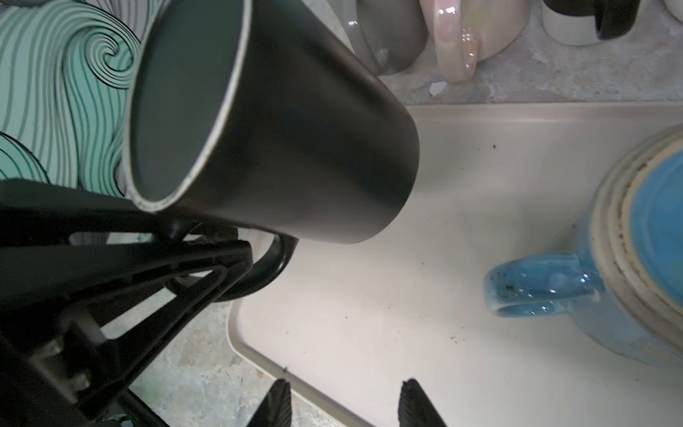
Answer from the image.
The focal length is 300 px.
Operator: In this picture, how far from the camera is pixel (310, 54) in centimetres?
Robot: In this image, the depth of pixel (310, 54) is roughly 9.2 cm.
Operator: Which is closer: pixel (135, 201), pixel (217, 407)?
Robot: Of pixel (135, 201) and pixel (217, 407), the lower depth value goes to pixel (135, 201).
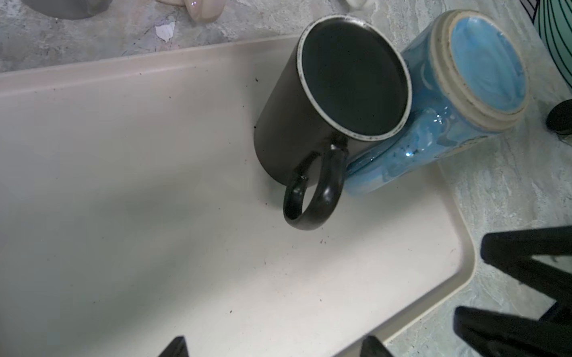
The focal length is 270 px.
Operator: In this picture, how far from the camera is pixel (36, 173) in centimetres?
Robot: In this image, the depth of pixel (36, 173) is roughly 17.7 cm.
Operator: Which is closer: pixel (145, 136), pixel (442, 136)?
Robot: Of pixel (145, 136) and pixel (442, 136), the lower depth value goes to pixel (442, 136).
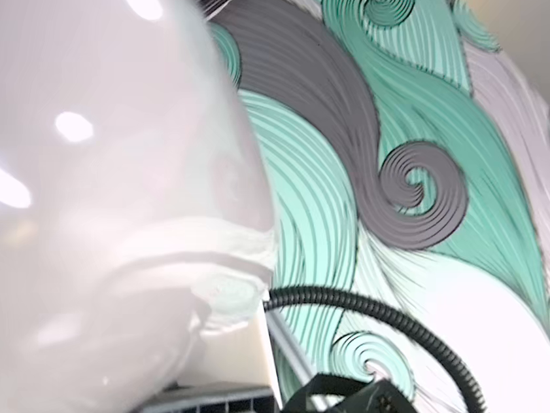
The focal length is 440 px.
Operator: In this picture, how far from the camera is pixel (325, 264) in centimetres?
Robot: In this image, the depth of pixel (325, 264) is roughly 75.8 cm.
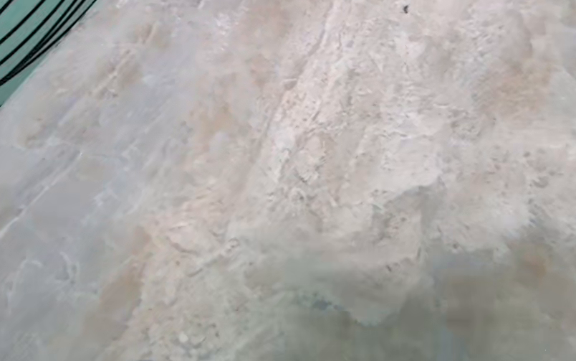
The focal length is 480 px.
Operator: In this picture, how far from the camera is pixel (104, 224) in centimetres?
Robot: In this image, the depth of pixel (104, 224) is roughly 20.8 cm.
